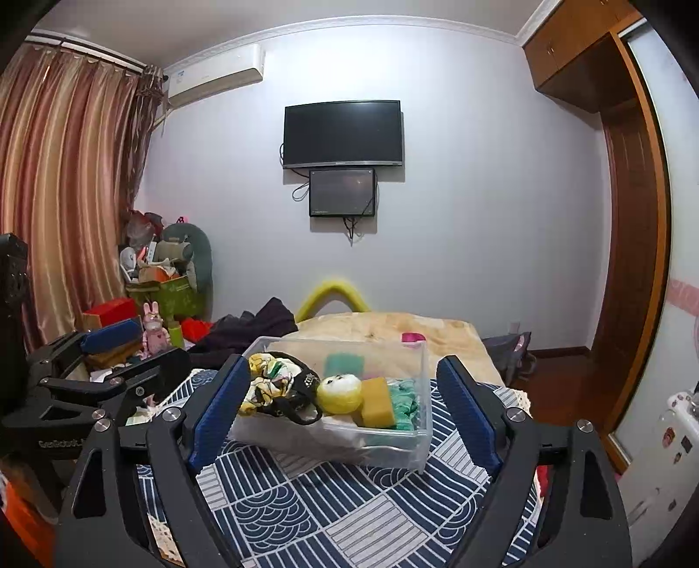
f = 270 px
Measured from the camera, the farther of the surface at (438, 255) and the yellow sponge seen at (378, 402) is the surface at (438, 255).
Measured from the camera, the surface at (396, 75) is 1.32 m away.
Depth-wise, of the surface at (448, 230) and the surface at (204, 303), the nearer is the surface at (448, 230).
